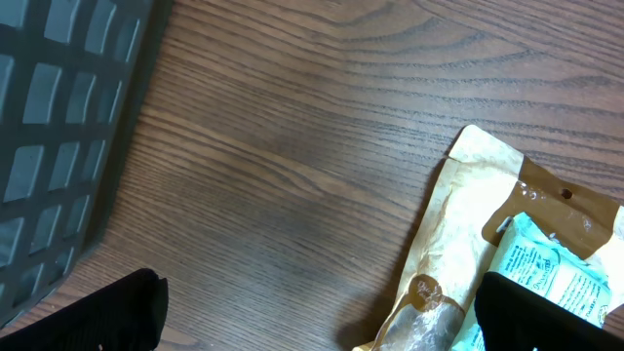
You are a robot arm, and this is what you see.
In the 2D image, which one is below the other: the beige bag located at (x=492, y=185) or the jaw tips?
the jaw tips
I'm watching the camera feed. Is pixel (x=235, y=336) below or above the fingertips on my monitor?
below
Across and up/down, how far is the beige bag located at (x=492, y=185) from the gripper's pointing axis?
right by 114 mm; down by 20 mm
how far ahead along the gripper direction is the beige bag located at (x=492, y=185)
106 mm
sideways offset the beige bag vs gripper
right by 114 mm
